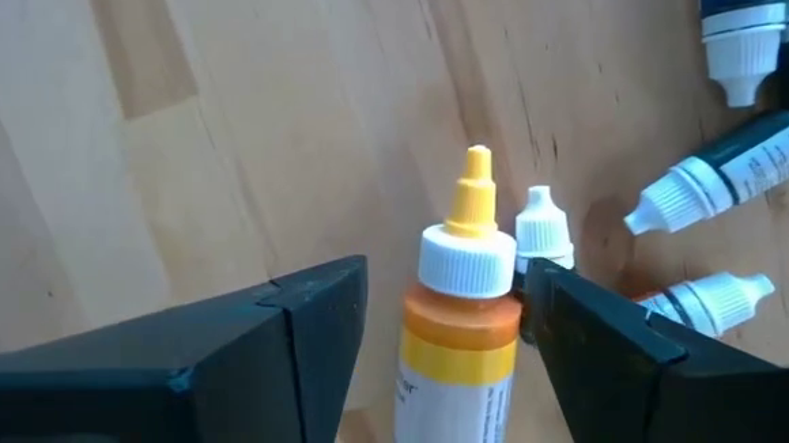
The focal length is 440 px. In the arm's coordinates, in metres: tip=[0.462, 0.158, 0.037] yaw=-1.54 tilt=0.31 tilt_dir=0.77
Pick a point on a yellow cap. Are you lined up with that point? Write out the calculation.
Yellow cap: at (471, 223)
Going straight down, the gripper lands at: (456, 270)
Gap right in the image ≈ 0.003 m
Gap up in the image ≈ 0.011 m
Image right, in the arm's axes = (cos(yaw), sin(yaw)) = (cos(-1.54), sin(-1.54)) = (0.031, -1.000)
Image up, in the arm's axes = (-sin(yaw), cos(yaw)) = (1.000, 0.031)
Move = gap right * image right + gap up * image up = 0.003 * (0.031, -1.000) + 0.011 * (1.000, 0.031) = (0.011, -0.003) m
Target = tip + move = (0.462, 0.158) + (0.011, -0.003) = (0.473, 0.155) m
Distance to move = sqrt(0.011^2 + (-0.003)^2) = 0.011 m
Lined up (within 0.02 m)? 0.011 < 0.02, so yes
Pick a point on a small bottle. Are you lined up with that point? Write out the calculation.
Small bottle: at (766, 151)
Going straight down, the gripper lands at: (456, 270)
Gap right in the image ≈ 0.078 m
Gap up in the image ≈ 0.031 m
Image right, in the arm's axes = (cos(yaw), sin(yaw)) = (cos(-1.54), sin(-1.54)) = (0.031, -1.000)
Image up, in the arm's axes = (-sin(yaw), cos(yaw)) = (1.000, 0.031)
Move = gap right * image right + gap up * image up = 0.078 * (0.031, -1.000) + 0.031 * (1.000, 0.031) = (0.033, -0.077) m
Target = tip + move = (0.462, 0.158) + (0.033, -0.077) = (0.495, 0.081) m
Distance to move = sqrt(0.033^2 + (-0.077)^2) = 0.084 m
Lined up (within 0.02 m)? 0.084 >= 0.02, so no
